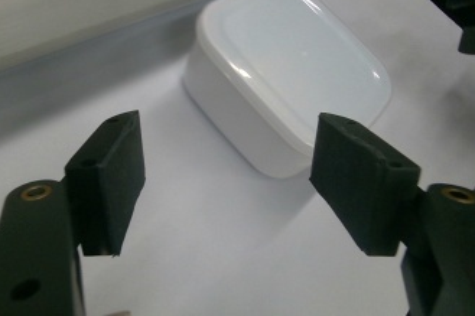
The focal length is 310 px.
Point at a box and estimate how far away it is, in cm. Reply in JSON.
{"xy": [288, 71], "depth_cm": 19.1}
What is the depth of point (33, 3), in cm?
21.8
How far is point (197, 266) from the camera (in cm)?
18.4
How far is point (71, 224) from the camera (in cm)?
6.6
